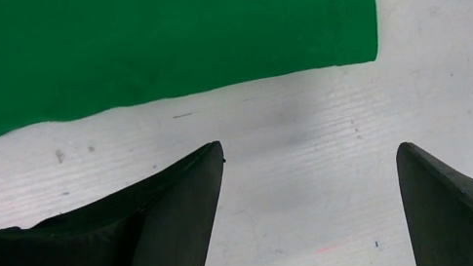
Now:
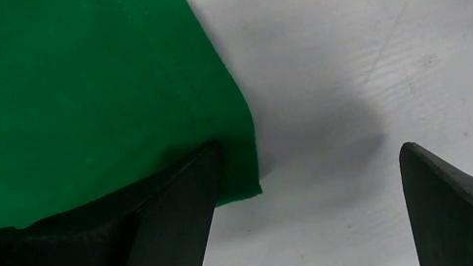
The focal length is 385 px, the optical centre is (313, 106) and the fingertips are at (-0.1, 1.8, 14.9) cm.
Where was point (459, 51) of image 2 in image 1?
[456, 9]
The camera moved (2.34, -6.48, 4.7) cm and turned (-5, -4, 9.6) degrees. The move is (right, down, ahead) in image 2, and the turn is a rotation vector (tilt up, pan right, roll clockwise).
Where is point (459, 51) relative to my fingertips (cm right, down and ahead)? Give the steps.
Same point in image 1: (456, 9)
Lens distortion: small
With the camera's turn undone = (456, 9) rotated by (5, 4, -9.6) degrees = (470, -57)
Shift in y = -57 - 51 = -108 px
Pixels from centre = -57 - 106 = -163 px
Depth = (focal length * move down - pixels from centre * move ahead) / shift = (385 * (-6.48) - (-163) * 4.7) / (-108) = (-2494.8 - (-766.1)) / (-108) = -1728.7 / (-108) = 16.0 cm
Right of the camera = (x - centre x) * depth / focal length = (459 - 313) * 16.0 / 385 = 6.1 cm
Down from the camera = (y - centre y) * depth / focal length = (51 - 106) * 16.0 / 385 = -2.3 cm
From the fingertips = (right, down, depth) - fingertips = (6.1, -2.3, 16.0) - (-0.1, 1.8, 14.9) = (6.2, -4.1, 1.1) cm
Between the fingers? no
